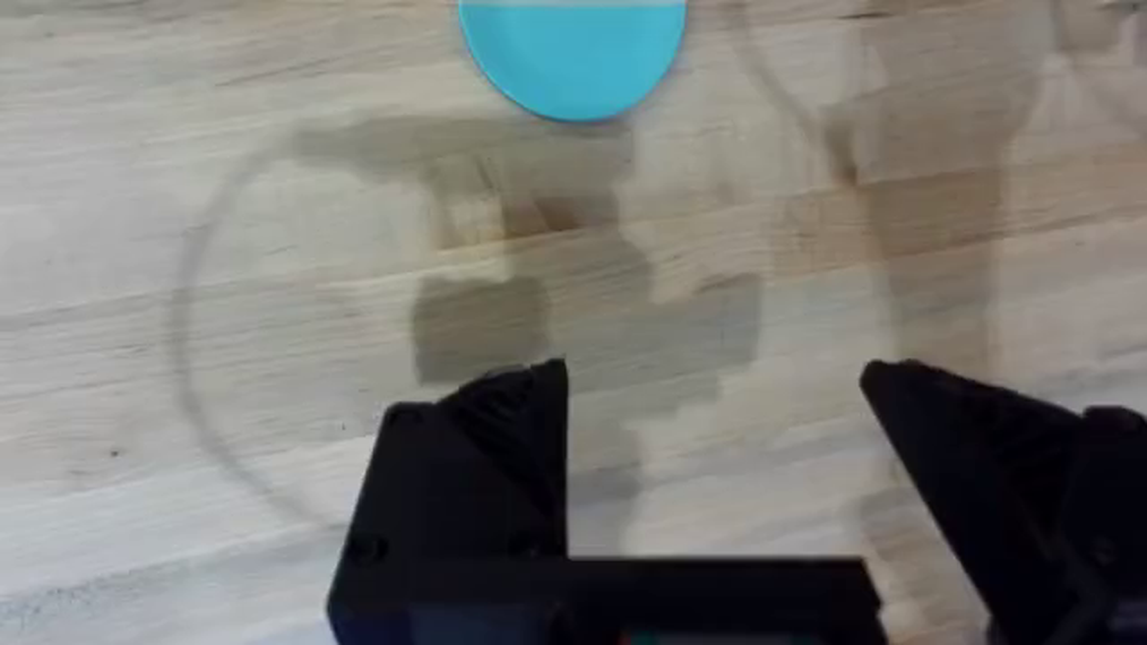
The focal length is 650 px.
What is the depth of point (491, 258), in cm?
34.4
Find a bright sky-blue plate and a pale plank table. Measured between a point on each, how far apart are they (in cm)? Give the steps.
Bright sky-blue plate: pixel (574, 56), depth ≈ 32.8 cm
Pale plank table: pixel (181, 180), depth ≈ 31.2 cm
Difference across the image ≈ 19.9 cm
Depth difference = 32.8 − 31.2 = 1.6 cm
Straight-line distance = √(difference across the image² + depth difference²) = √(19.9² + 1.6²) = 20.0 cm
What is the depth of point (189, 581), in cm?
34.5
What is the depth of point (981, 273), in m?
0.40
